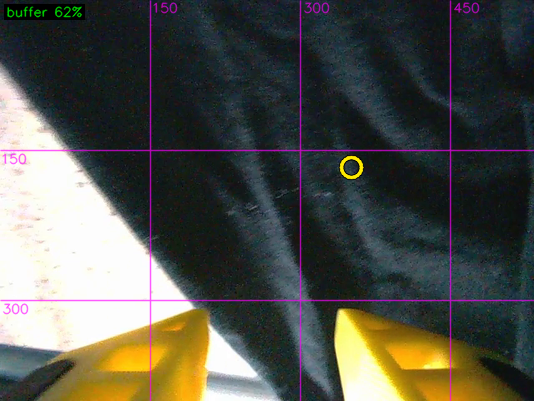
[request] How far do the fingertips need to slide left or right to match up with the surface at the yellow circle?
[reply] Right: 1.9 cm.
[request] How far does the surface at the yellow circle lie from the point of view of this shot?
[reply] 8.0 cm.
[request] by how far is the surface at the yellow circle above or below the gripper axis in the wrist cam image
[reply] Up: 4.5 cm.
